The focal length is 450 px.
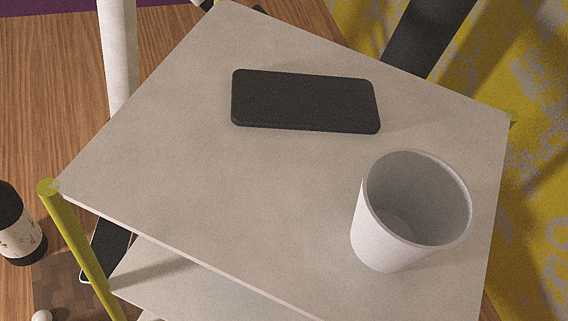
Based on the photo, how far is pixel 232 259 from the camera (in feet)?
1.213

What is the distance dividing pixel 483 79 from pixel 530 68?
10.8cm

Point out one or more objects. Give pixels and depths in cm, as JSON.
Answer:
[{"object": "cup", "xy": [410, 210], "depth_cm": 40.0}, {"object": "phone", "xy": [303, 102], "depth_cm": 46.8}]

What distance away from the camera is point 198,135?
1.426 feet

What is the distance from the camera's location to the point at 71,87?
1098mm

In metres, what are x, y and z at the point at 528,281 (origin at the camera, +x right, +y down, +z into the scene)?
(0.454, 0.226, 0.842)

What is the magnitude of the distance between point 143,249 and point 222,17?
1.084ft

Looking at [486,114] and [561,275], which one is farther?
[561,275]

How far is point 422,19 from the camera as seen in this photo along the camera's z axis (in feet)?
2.091

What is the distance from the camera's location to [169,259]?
0.625 metres

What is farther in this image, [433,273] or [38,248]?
[38,248]

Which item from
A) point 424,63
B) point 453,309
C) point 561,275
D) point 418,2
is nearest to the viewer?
point 453,309

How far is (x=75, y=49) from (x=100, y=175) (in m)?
0.915

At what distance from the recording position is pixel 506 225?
0.868 metres

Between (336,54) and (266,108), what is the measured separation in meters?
0.130

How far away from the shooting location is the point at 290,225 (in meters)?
0.395

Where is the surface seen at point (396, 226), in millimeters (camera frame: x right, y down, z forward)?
(101, 59, 406)

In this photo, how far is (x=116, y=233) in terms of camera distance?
90.1cm
